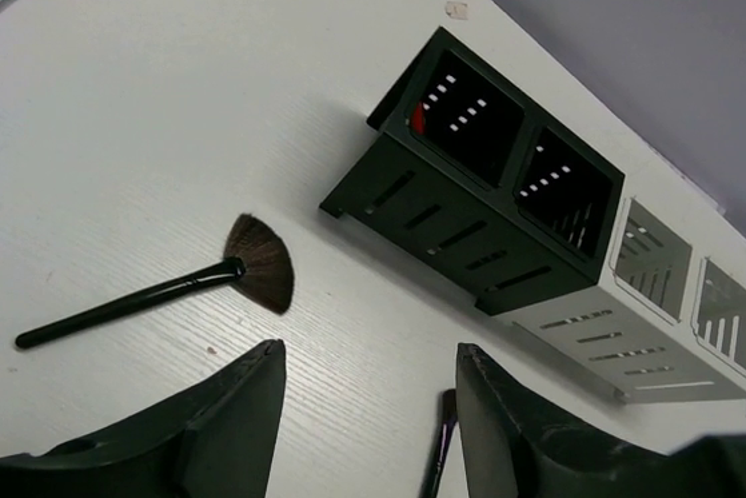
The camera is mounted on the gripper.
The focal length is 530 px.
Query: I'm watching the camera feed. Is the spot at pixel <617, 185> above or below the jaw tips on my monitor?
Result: above
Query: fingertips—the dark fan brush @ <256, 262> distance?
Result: ~10.7 in
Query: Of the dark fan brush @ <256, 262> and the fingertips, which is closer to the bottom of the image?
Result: the fingertips
